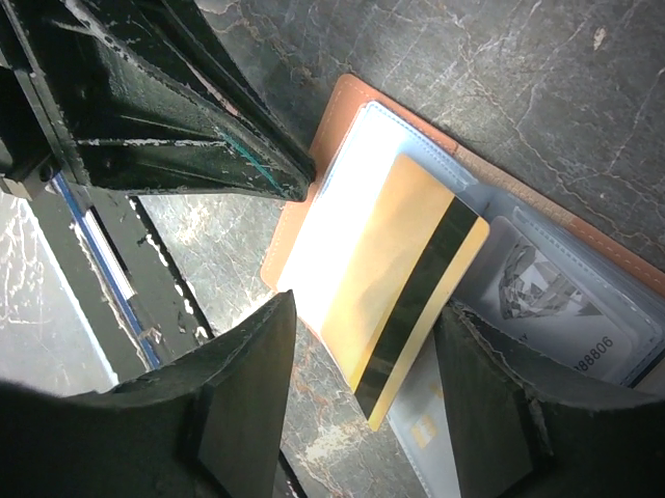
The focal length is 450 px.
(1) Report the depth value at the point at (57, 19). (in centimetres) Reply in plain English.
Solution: Looks like 13.2 centimetres.
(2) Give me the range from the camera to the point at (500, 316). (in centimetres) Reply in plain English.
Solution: Roughly 13.0 centimetres from the viewpoint.
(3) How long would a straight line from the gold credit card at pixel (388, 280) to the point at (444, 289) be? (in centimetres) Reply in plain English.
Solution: Estimated: 2.7 centimetres.
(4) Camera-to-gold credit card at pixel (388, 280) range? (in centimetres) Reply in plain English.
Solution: Maybe 15.7 centimetres.
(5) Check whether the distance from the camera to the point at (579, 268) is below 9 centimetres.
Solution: no
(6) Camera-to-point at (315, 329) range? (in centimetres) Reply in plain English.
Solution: About 19.5 centimetres from the camera.
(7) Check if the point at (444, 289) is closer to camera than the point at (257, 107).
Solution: yes
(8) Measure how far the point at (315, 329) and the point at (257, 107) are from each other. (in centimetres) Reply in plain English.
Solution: My estimate is 9.3 centimetres.
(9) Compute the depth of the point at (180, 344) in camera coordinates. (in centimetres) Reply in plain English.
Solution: The camera is 28.0 centimetres from the point at (180, 344).
